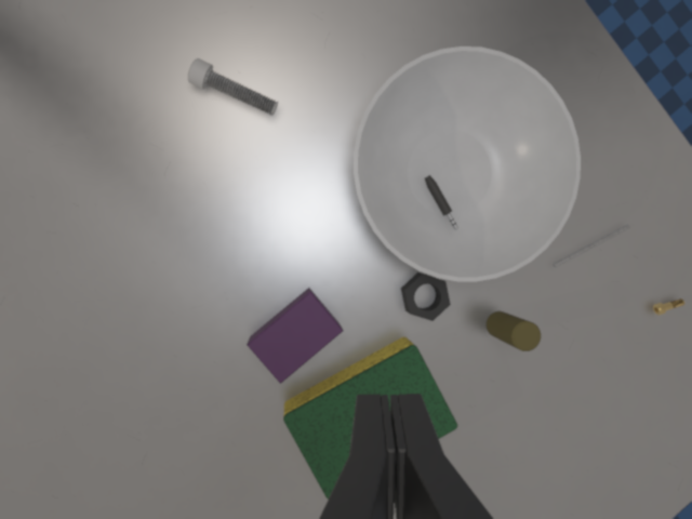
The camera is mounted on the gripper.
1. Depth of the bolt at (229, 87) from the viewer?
Approximately 38.8 cm
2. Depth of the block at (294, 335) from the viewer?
Approximately 38.1 cm
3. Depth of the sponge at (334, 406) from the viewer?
Approximately 38.4 cm
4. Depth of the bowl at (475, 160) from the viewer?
Approximately 41.9 cm
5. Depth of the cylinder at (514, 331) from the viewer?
Approximately 37.8 cm
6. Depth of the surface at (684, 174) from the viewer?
Approximately 44.1 cm
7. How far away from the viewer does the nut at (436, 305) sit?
Approximately 41.3 cm
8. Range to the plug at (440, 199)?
Approximately 40.7 cm
